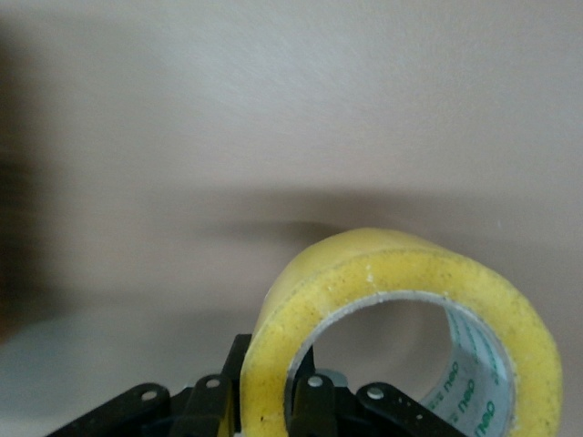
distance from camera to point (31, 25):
17.2 cm
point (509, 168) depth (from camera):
18.4 cm
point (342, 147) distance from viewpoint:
18.5 cm
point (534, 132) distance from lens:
17.9 cm
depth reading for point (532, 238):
19.2 cm
